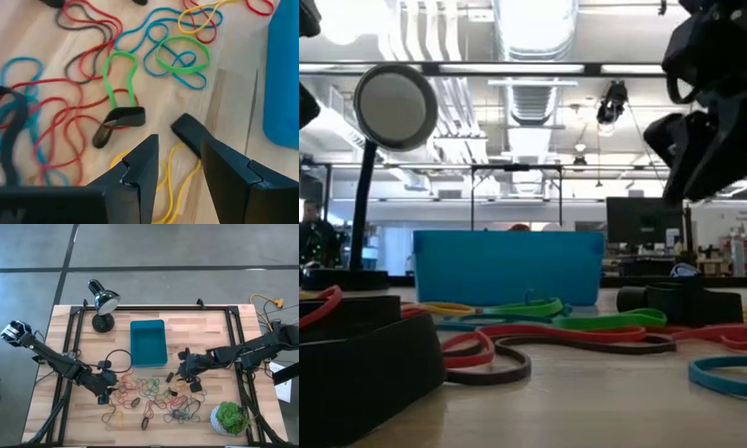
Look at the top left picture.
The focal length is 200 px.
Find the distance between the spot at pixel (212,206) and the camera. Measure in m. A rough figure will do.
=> 0.17m.
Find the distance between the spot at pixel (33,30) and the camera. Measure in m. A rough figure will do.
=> 0.24m.
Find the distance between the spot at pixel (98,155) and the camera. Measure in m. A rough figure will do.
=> 0.19m.
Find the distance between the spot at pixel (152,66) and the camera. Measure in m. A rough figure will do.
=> 0.22m.
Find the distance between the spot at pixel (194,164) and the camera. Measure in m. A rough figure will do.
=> 0.19m.
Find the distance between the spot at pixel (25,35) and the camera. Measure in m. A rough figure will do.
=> 0.24m.
